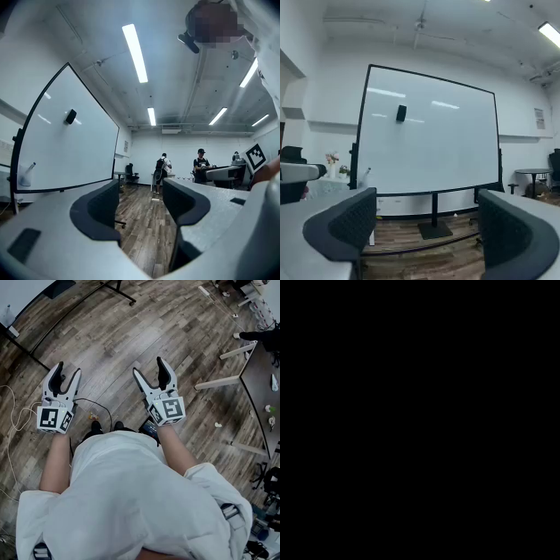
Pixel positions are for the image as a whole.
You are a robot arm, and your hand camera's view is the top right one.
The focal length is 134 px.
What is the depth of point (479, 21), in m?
2.023
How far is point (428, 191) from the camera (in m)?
0.885
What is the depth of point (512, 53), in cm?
262.6
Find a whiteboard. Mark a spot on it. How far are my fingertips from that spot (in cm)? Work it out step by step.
Where the fingertips would meet: pixel (416, 187), depth ≈ 10.7 cm
Whiteboard: pixel (428, 138), depth ≈ 96.7 cm
Ahead = object depth − fingertip depth = 96.7 − 10.7 = 86.0 cm
Right of the fingertips ≈ 3.0 cm
Down from the fingertips ≈ 5.1 cm
Straight-line distance = √(ahead² + right² + down²) = √(86.0² + 3.0² + 5.1²) = 86.2 cm
